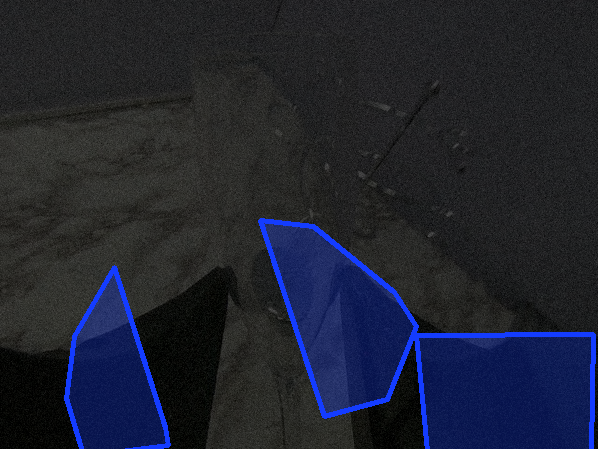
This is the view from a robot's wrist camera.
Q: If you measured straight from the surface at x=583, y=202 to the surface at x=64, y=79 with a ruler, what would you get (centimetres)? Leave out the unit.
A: 82.3
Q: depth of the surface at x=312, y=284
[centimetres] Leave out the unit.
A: 12.8
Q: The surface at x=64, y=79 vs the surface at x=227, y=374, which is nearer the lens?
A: surface at x=227, y=374
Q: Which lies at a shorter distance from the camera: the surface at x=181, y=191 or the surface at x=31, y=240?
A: surface at x=31, y=240
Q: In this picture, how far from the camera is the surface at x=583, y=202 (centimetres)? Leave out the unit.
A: 57.7
